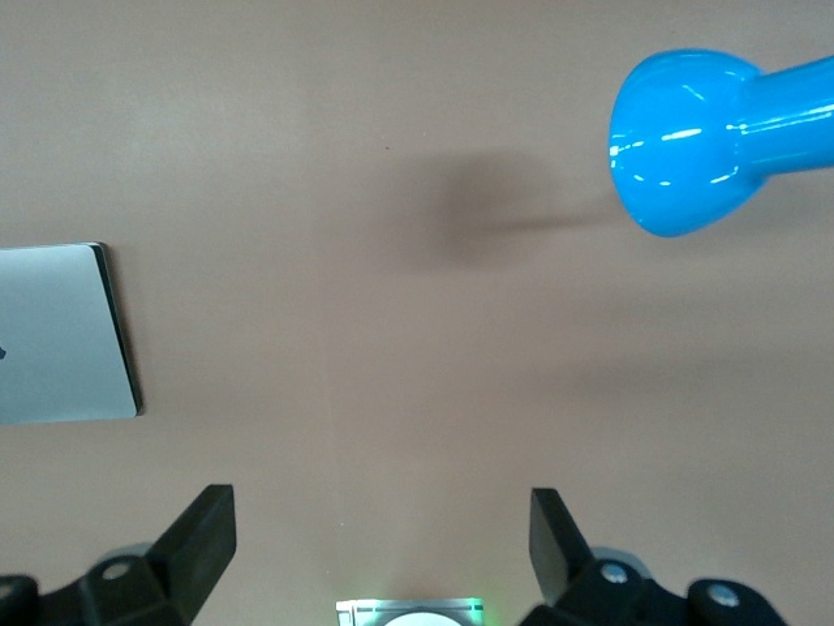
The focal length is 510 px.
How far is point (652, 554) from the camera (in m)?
0.655
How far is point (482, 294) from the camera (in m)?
0.575
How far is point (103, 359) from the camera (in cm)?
59.0
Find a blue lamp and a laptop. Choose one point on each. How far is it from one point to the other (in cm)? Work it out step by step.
Blue lamp: at (705, 124), depth ≈ 28.4 cm
Laptop: at (65, 364), depth ≈ 59.2 cm
Gap across the image ≈ 60.6 cm
Depth gap = 59.2 − 28.4 = 30.8 cm
Straight-line distance = √(gap across the image² + depth gap²) = √(60.6² + 30.8²) = 68.0 cm
